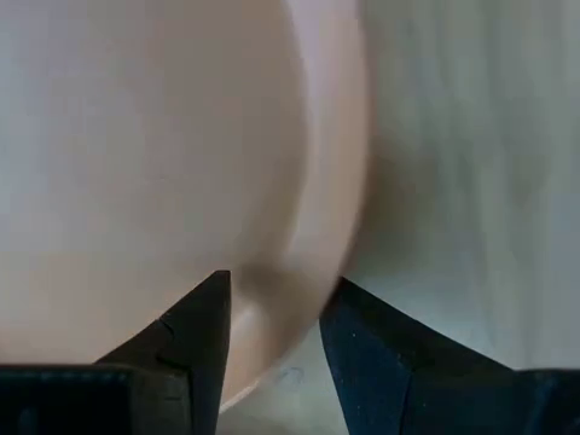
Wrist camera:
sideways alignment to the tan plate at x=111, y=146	Left: 4.6 centimeters.
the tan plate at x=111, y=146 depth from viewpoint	10.6 centimeters.
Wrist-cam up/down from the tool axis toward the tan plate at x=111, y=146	Up.
